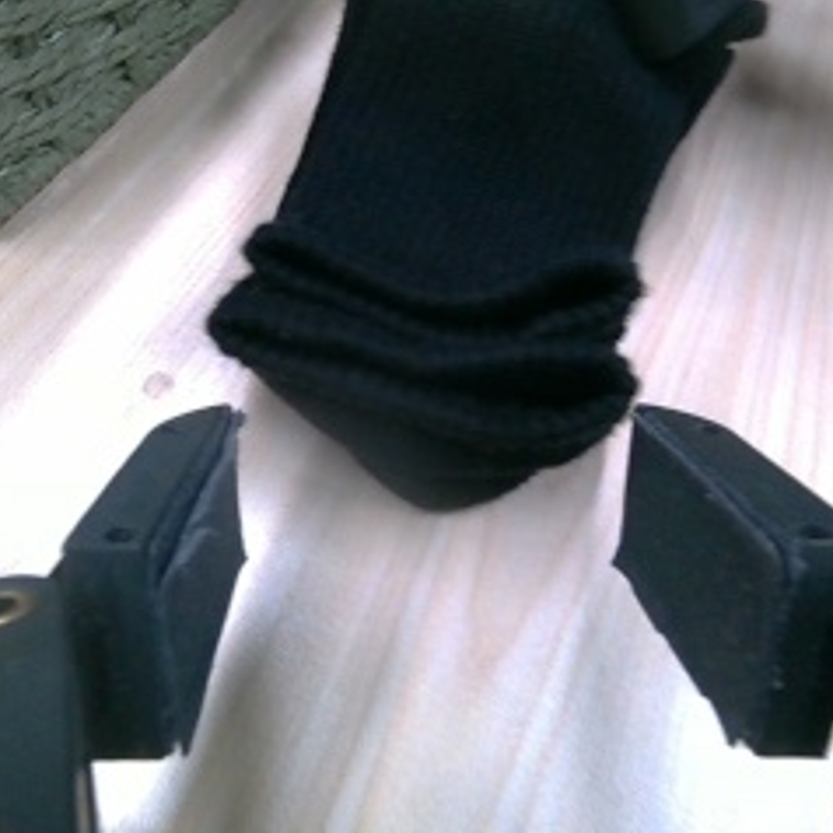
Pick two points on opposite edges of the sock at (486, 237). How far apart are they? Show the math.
Real size ≈ 7.3 cm
Edges: (303, 158), (630, 300)
Size in pixels = √((630 − 303)² + (300 − 158)²) = 357 px
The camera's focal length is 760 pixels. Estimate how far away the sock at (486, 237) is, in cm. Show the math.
Depth = focal length × real size / size in pixels = 760 × 7.3 / 357 = 15.5 cm
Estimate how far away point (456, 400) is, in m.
0.140
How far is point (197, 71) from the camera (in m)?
0.204
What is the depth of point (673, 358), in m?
0.181
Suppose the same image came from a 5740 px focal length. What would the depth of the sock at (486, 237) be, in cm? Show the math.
Depth = focal length × real size / size in pixels = 5740 × 7.3 / 357 = 117.4 cm
